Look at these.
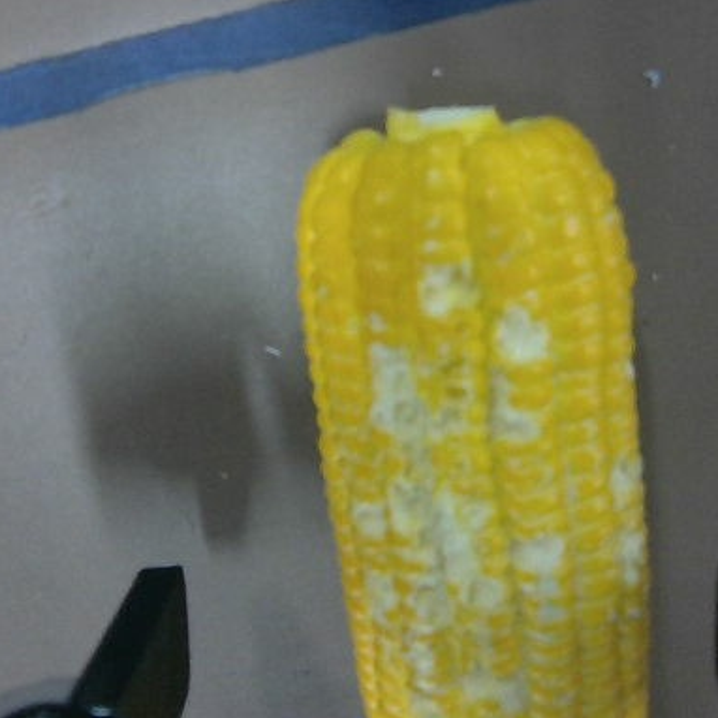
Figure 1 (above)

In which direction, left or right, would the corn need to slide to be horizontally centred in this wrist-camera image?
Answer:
left
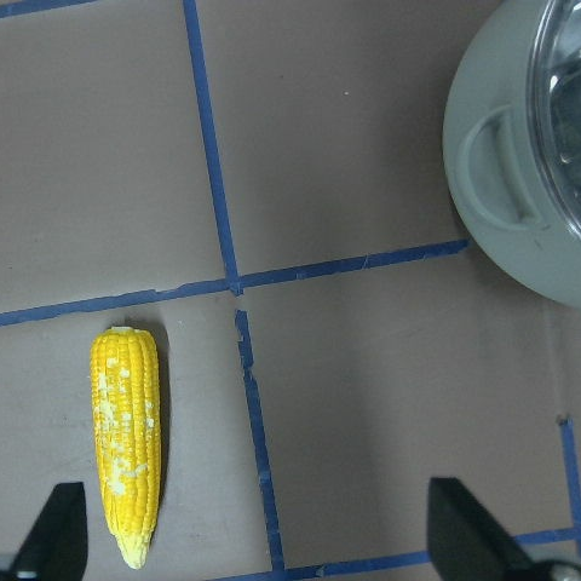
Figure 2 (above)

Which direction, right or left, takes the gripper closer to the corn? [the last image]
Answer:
left
